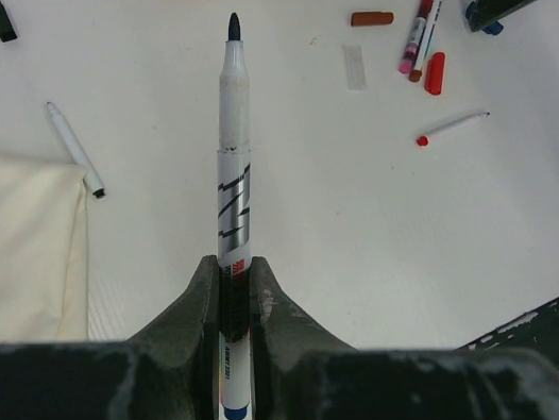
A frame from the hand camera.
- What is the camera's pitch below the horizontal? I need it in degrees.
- 71°.
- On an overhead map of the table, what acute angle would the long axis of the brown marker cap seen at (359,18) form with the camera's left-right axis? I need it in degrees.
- 7°.
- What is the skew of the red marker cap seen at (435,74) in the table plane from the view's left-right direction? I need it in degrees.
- 79°.
